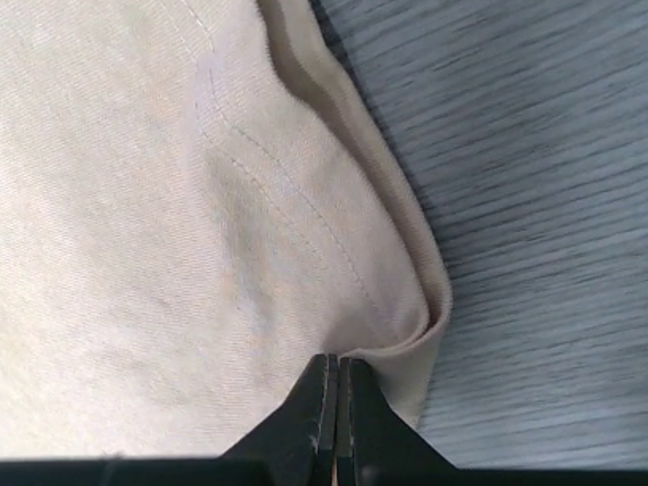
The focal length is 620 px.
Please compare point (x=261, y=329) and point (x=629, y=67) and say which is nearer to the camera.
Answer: point (x=629, y=67)
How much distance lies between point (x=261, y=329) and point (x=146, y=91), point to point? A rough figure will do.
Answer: approximately 62 millimetres
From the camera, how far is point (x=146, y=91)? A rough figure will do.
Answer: approximately 142 millimetres
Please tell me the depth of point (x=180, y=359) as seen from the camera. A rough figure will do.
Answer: approximately 172 millimetres
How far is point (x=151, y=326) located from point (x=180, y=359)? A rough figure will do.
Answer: approximately 12 millimetres
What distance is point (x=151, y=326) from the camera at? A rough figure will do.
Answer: approximately 170 millimetres
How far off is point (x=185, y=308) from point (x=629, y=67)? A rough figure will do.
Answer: approximately 115 millimetres
